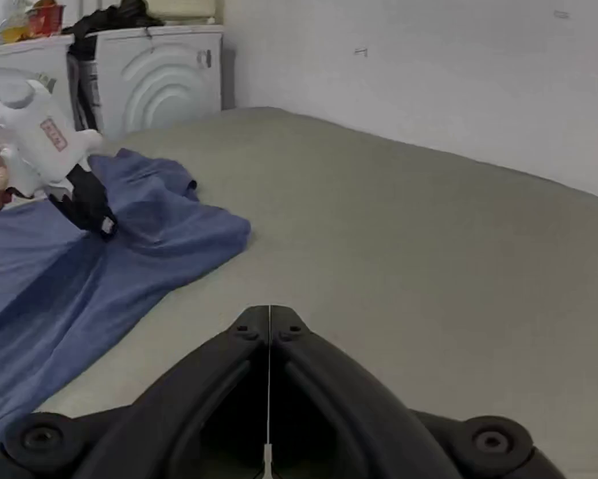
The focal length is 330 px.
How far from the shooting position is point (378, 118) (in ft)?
3.403

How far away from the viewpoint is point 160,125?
1.085m

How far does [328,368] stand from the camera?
0.079 metres

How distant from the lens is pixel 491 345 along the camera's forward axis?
0.325 meters

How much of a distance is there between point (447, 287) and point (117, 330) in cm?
40.2

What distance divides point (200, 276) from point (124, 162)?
0.437 meters

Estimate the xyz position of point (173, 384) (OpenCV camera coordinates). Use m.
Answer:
(-0.028, 0.036, 0.070)

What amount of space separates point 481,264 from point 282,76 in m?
1.071

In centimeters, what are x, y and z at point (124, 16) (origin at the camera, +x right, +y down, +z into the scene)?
(-60.0, -73.7, 81.4)

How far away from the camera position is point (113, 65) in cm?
82.4

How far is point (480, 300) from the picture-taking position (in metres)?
0.383

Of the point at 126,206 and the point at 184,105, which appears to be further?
the point at 184,105

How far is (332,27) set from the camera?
966 millimetres

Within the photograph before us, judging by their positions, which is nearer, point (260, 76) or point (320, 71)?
point (320, 71)

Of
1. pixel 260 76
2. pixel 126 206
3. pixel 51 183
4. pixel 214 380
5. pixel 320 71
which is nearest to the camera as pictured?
pixel 214 380

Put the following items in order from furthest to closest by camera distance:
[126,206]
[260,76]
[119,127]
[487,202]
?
[260,76]
[119,127]
[487,202]
[126,206]

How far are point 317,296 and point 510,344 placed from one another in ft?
0.788

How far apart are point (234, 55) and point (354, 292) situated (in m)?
1.296

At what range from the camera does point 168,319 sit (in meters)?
0.346

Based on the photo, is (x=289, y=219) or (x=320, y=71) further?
(x=320, y=71)

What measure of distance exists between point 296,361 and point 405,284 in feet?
1.175

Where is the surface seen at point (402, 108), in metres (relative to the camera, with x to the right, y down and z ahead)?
(0.347, -0.413, 0.966)

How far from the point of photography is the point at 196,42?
1042 millimetres
